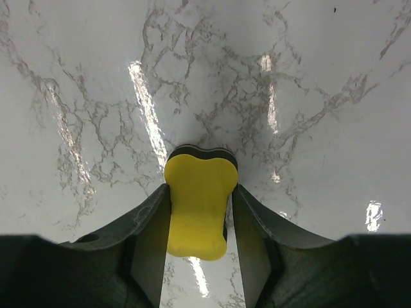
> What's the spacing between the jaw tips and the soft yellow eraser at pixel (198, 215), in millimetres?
Approximately 15 mm.
